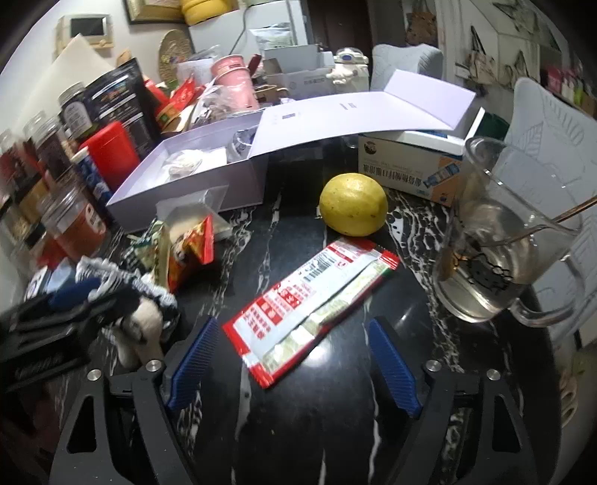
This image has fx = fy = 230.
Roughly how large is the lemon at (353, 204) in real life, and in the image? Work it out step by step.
Physical size: about 5.3 cm
Opposite edges: (353, 172), (353, 237)
Size in pixels = 237 - 172 = 65 px
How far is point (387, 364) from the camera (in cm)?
8.7
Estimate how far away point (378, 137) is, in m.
0.207
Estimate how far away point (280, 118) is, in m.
0.279
